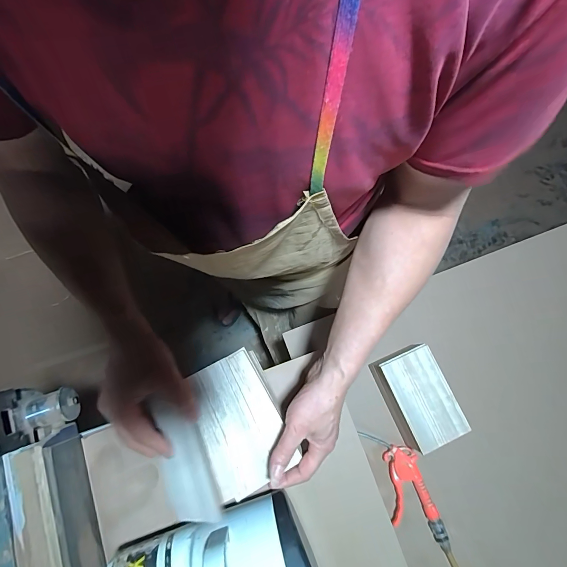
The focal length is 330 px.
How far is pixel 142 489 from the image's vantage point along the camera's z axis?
48.5cm

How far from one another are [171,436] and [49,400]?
0.275 meters

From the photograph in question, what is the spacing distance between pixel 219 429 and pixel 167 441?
0.066 meters

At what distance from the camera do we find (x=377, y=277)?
0.362 m

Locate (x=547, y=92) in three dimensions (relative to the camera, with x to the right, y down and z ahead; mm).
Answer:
(161, -117, 199)

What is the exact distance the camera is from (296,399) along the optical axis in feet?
1.286

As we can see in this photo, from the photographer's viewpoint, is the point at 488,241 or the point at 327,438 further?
the point at 488,241

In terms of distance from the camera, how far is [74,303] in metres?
1.434

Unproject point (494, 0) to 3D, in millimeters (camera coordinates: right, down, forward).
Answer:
(89, -119, 138)

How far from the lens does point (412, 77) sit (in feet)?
0.534

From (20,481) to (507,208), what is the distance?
195.4 cm

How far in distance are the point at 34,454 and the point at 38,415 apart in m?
0.130

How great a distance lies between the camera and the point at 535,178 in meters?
1.650

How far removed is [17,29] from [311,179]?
0.168 m

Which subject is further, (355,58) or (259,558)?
(259,558)

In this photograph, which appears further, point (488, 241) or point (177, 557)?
point (488, 241)

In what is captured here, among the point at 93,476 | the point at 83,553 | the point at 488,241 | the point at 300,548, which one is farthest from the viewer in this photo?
the point at 488,241

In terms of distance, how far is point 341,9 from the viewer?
13.3 cm

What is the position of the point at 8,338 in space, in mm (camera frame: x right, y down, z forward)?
(-1068, 214, 1272)

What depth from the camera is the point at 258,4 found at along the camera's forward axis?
127 millimetres

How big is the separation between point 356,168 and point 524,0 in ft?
0.358

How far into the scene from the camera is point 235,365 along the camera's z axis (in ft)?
1.457

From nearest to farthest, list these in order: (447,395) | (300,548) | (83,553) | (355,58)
1. (355,58)
2. (300,548)
3. (83,553)
4. (447,395)
